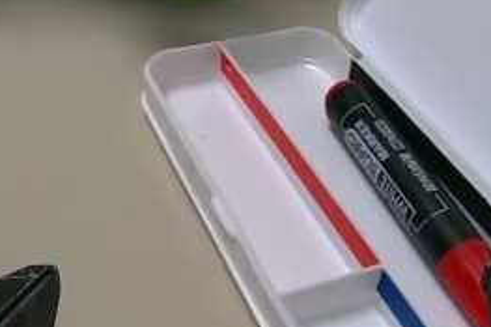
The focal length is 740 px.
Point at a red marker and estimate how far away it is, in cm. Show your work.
Pixel: (415, 204)
Endpoints: (401, 226), (447, 194)
Size in the image = √((447 - 401)² + (226 - 194)²) = 56 px
Actual size ≈ 1.8 cm
Depth = focal length × actual size / size in the image = 740 × 1.8 / 56 = 23.8 cm
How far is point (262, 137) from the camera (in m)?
0.28
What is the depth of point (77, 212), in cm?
25.2
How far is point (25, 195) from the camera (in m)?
0.26
